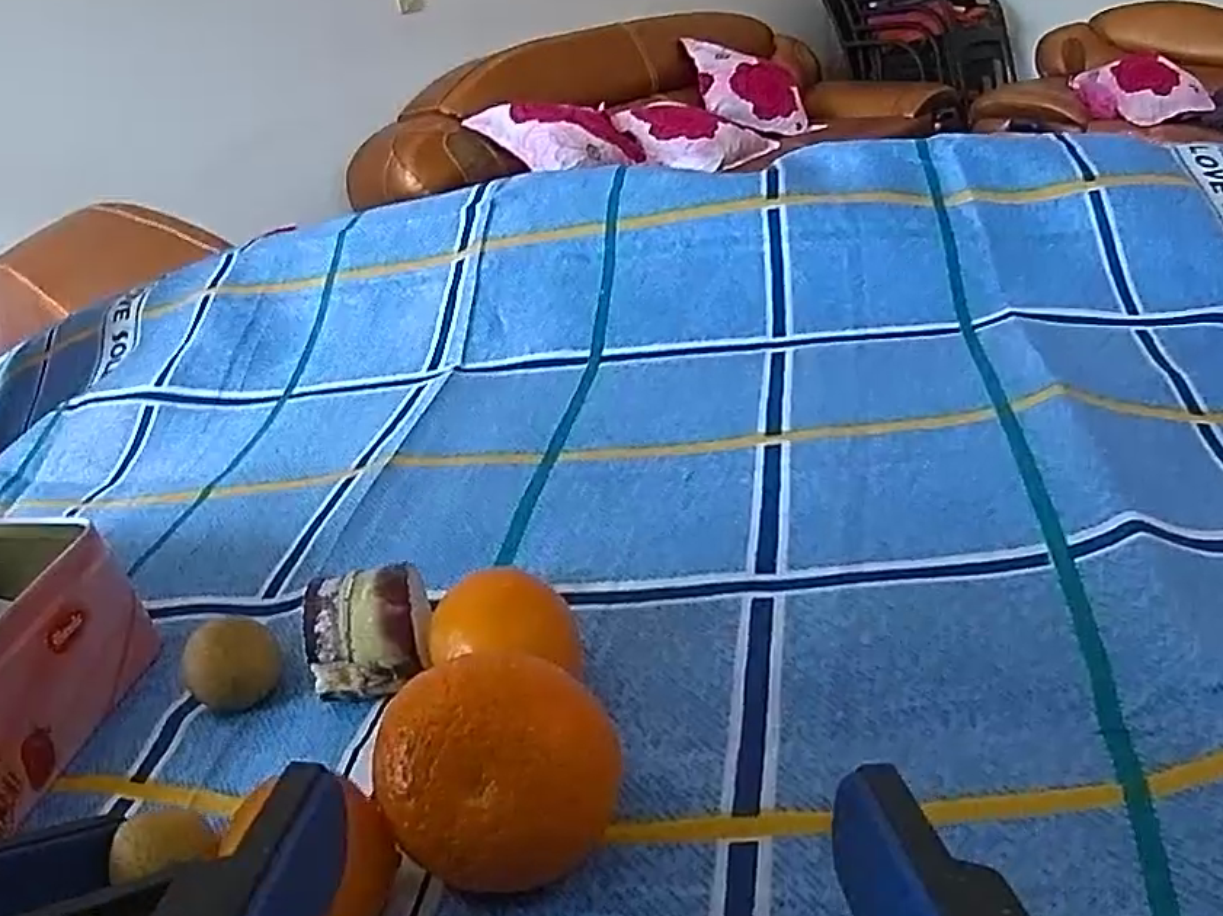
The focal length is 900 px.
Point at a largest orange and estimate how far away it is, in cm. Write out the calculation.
Pixel: (498, 765)
Edges: (371, 772), (620, 772)
Size in the image = 620 - 371 = 249 px
True size ~ 4.6 cm
Distance from the camera = focal length * true size / size in the image = 900 * 4.6 / 249 = 16.6 cm
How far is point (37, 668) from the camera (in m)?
0.219
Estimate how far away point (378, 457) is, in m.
0.340
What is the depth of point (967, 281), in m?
0.351
